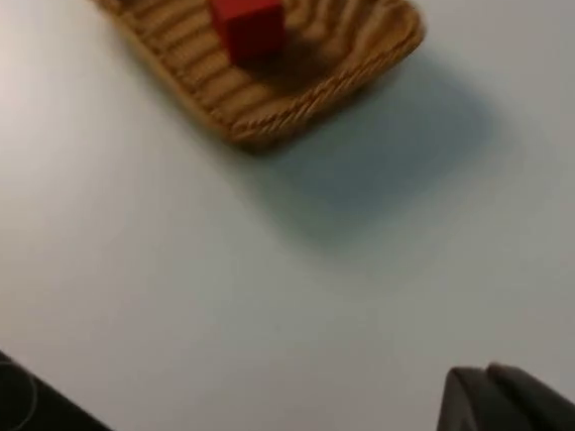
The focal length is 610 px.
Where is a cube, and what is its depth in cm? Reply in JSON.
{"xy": [246, 20], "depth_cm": 49.8}
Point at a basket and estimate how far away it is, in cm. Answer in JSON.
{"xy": [273, 114], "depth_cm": 44.2}
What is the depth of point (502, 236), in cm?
45.6
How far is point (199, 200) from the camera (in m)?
0.474
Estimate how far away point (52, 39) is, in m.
0.557
